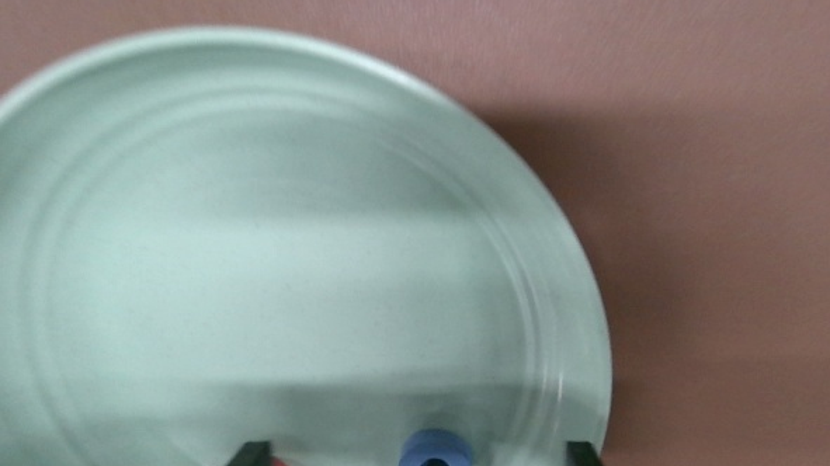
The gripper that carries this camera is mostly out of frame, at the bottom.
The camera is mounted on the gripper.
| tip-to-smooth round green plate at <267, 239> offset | Left: 5 cm / up: 7 cm / forward: 1 cm |
